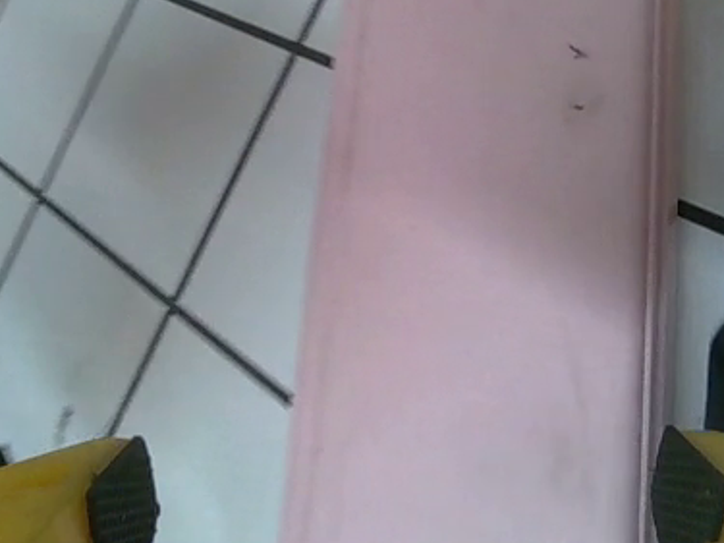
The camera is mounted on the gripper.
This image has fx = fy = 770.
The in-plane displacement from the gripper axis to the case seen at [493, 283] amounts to 22 millimetres to the right and 24 millimetres down.
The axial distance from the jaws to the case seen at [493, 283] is 79 millimetres.
